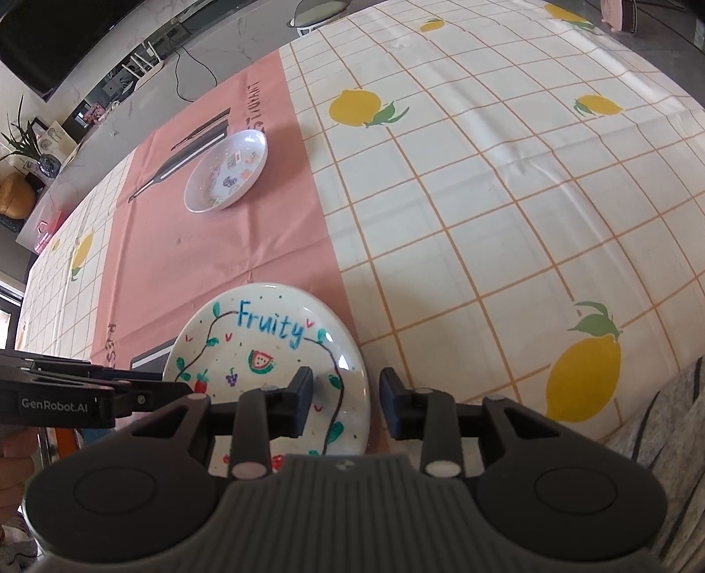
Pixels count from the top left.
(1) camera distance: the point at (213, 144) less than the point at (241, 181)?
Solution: Nope.
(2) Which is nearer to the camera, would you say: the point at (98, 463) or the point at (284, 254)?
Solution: The point at (98, 463).
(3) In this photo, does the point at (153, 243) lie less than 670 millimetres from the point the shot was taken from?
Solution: Yep.
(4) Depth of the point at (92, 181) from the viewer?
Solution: About 1465 millimetres.
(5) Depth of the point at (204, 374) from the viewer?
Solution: About 197 millimetres.
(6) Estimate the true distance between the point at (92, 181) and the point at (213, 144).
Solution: About 1866 millimetres.
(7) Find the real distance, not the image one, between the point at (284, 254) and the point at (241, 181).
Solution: About 100 millimetres.
